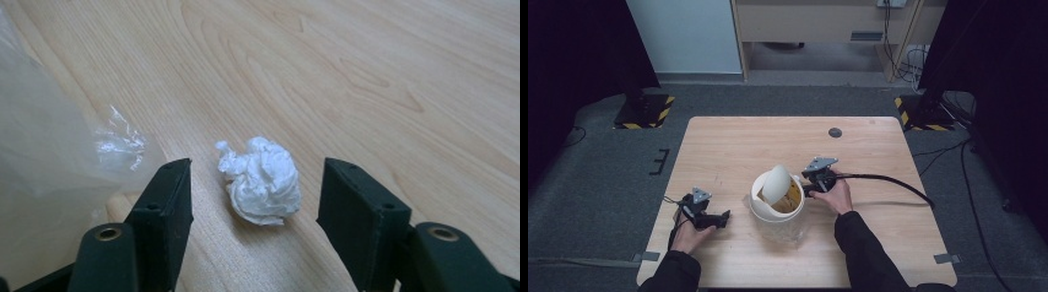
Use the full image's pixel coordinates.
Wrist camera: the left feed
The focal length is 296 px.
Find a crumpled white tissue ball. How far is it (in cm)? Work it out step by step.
Position in the image: (260, 180)
Opposite edges: (254, 137), (264, 224)
Apparent span = √((264 − 254)² + (224 − 137)²) = 88 px
True span ≈ 3.8 cm
Depth = focal length × true span ÷ apparent span = 296 × 3.8 ÷ 88 = 12.8 cm
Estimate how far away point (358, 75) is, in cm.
18.8
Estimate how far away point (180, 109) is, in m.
0.173
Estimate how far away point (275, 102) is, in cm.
17.6
